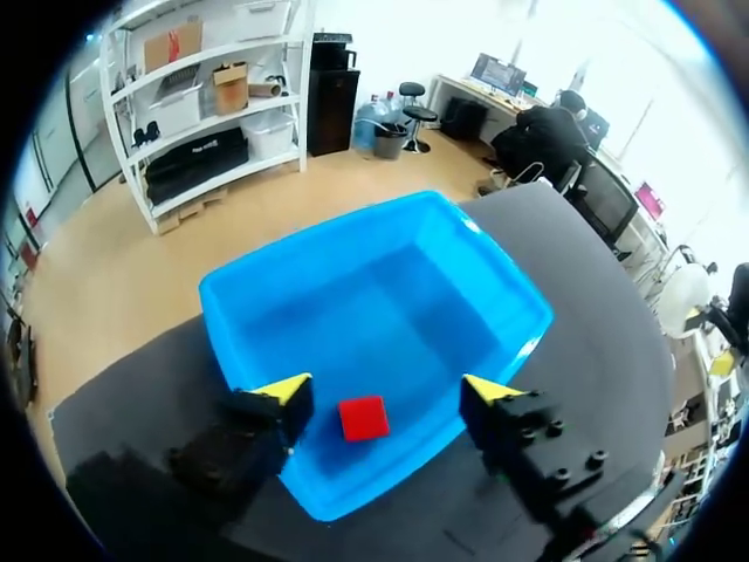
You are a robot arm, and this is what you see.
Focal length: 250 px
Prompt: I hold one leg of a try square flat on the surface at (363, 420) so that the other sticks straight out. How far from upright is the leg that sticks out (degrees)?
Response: 2

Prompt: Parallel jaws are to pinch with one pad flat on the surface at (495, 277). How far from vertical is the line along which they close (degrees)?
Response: 87

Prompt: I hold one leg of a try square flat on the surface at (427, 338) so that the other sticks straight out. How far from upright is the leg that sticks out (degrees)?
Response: 0

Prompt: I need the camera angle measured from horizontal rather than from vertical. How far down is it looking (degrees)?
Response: 55

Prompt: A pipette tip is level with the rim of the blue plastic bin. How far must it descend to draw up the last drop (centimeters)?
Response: 7.0

